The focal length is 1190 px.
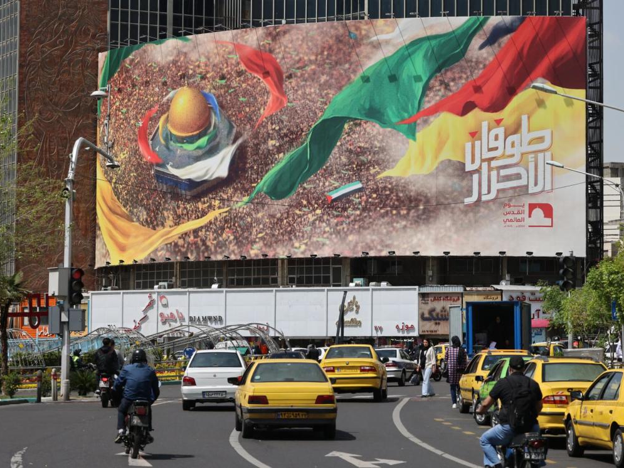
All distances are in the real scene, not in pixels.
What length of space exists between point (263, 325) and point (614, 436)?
5746cm

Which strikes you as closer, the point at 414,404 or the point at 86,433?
the point at 86,433

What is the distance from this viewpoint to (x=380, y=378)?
3331cm

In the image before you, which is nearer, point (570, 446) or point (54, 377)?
point (570, 446)

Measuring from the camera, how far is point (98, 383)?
31.2 m

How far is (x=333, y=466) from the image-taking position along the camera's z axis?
16029 millimetres

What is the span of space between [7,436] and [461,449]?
26.0 feet

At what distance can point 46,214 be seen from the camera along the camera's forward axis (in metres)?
35.4

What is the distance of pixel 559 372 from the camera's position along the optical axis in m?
20.5

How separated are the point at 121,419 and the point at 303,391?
3.96 metres

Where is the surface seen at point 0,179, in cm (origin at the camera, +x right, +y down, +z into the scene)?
(-896, -158, 3460)

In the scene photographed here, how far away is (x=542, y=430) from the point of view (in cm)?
2014

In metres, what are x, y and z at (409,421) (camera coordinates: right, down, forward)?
(2.09, 4.01, 25.43)

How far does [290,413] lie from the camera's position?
20.2 metres

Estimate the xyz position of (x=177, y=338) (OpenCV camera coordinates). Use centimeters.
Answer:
(-792, 613, 7030)

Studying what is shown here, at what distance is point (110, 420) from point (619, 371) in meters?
12.0

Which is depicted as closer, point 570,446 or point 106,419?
point 570,446

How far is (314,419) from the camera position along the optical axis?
20.3 m

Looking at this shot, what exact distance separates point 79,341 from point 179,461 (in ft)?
132

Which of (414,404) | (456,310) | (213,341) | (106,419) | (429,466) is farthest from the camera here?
(213,341)

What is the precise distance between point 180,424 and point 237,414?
3.03 m

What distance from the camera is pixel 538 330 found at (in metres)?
72.8

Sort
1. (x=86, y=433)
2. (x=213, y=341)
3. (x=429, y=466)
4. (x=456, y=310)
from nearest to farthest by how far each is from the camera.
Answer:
(x=429, y=466) → (x=86, y=433) → (x=456, y=310) → (x=213, y=341)
